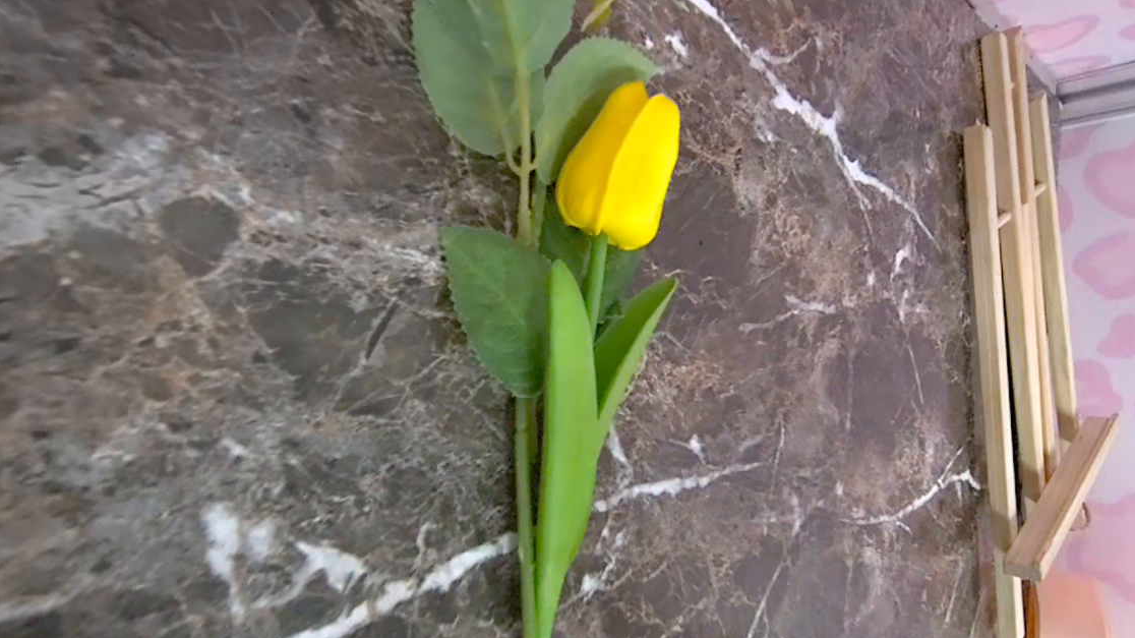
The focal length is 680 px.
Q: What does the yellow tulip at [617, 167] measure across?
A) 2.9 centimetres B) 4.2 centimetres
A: A) 2.9 centimetres
